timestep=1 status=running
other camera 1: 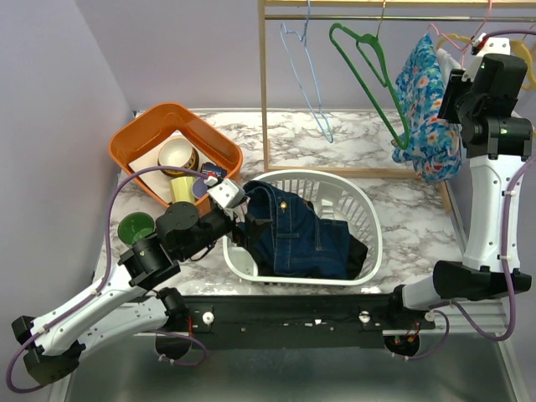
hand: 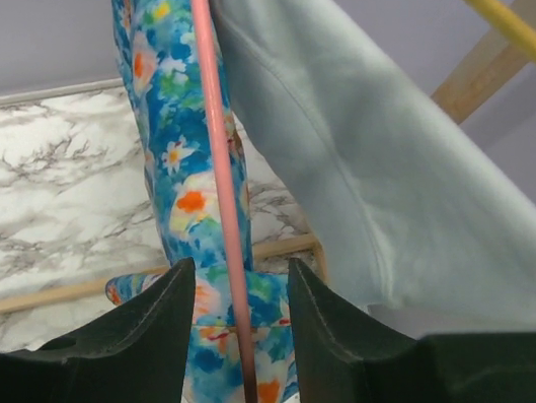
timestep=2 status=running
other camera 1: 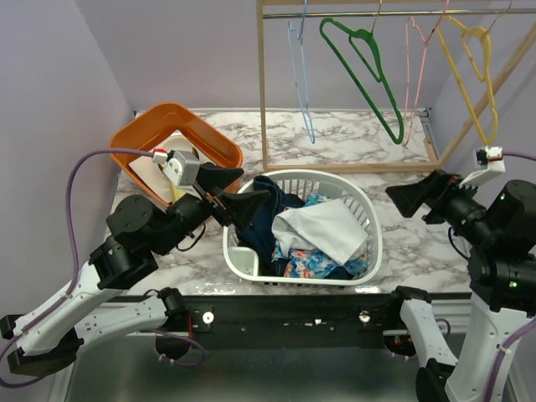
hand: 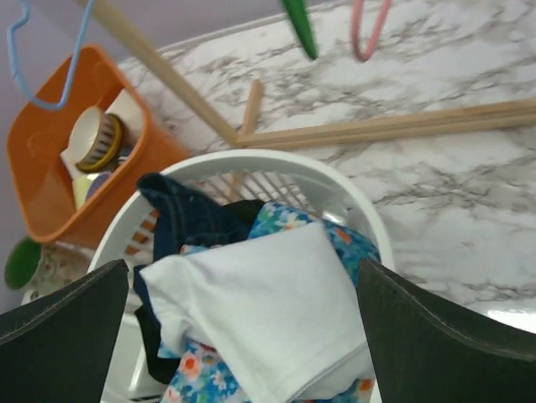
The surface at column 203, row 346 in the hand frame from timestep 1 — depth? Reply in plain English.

Roughly 16.7 cm from the viewpoint.

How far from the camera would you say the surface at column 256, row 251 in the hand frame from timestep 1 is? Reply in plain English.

It's roughly 55.1 cm from the lens.

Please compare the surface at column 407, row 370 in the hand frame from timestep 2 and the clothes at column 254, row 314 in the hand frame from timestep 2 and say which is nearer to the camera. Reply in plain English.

Should be the surface at column 407, row 370 in the hand frame from timestep 2.

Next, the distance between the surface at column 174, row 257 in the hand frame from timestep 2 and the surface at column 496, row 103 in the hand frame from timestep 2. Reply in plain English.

About 42.1 cm, straight-line.

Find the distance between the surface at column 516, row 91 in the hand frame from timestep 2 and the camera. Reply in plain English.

It's 52.9 cm away.

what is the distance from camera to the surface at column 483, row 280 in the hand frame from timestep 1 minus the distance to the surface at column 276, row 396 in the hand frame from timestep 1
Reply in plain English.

3.6 cm.

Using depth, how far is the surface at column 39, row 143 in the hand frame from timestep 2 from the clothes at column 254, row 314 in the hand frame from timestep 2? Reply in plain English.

approx 69.7 cm

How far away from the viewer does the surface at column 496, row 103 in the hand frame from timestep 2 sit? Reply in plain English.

It's 48.7 cm away.

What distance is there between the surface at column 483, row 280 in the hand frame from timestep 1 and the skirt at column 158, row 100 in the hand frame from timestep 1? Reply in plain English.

It's about 19.4 cm.

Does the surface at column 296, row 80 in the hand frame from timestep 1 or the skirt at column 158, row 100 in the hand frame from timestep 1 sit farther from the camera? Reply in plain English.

the surface at column 296, row 80 in the hand frame from timestep 1

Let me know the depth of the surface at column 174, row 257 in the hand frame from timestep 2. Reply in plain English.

Somewhere near 43.0 cm.

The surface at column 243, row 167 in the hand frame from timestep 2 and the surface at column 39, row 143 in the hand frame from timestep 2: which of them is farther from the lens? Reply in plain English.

The surface at column 39, row 143 in the hand frame from timestep 2 is more distant.

